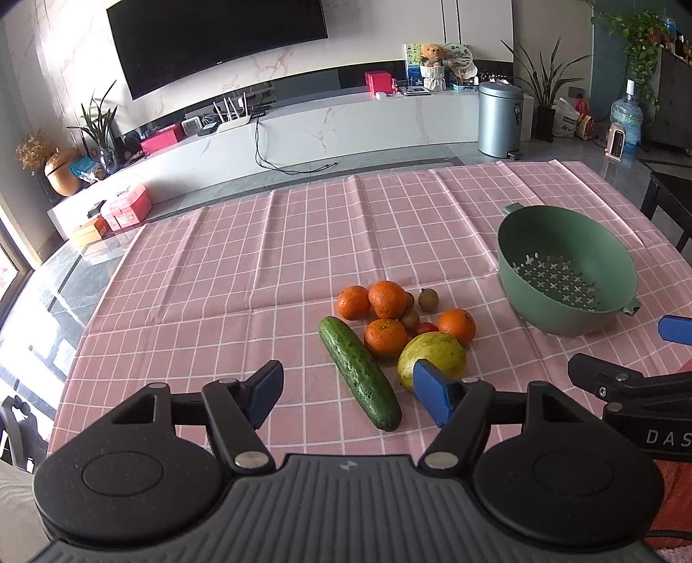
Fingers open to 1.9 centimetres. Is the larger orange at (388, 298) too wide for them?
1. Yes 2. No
1.
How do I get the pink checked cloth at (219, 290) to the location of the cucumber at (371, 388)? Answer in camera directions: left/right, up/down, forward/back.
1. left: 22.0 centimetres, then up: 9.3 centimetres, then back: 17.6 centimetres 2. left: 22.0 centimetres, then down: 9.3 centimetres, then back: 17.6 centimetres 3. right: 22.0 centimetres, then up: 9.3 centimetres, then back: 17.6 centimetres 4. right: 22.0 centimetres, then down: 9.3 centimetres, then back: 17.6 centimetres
4.
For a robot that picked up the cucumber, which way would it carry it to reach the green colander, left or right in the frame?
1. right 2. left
1.
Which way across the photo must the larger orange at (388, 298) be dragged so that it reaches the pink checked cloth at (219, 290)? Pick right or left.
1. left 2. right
1.
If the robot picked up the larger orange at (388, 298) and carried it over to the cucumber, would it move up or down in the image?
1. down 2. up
1.
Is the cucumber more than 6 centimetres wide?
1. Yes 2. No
2.
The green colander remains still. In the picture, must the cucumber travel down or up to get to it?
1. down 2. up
2.
